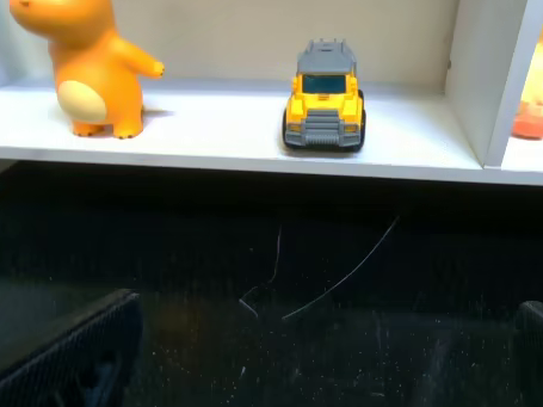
Camera-to-yellow truck near column 325, row 93 range in millimeters? No need to be exact. Return JSON.

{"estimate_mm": 279}

Between the yellow truck near column 325, row 93 and the spot at column 8, row 29, how far is it in millimeters? No need to be exact. Return JSON.

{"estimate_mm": 440}

What's the distance from my viewpoint to the spot at column 147, row 180 in millimeters? No need to be exact. Return JSON.

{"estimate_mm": 467}

What's the camera depth reading for the spot at column 492, row 256 in millimeters? No need to be exact. Return JSON.

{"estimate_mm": 318}

Give the 3D distance separating the spot at column 155, row 306 and the spot at column 291, row 145. Measure in millimeters. No need to be exact. Return JSON.

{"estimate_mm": 161}

How much is the distance from the spot at column 147, row 180 to the spot at column 427, row 233 in millimeters? No need to be exact. Return JSON.

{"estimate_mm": 318}

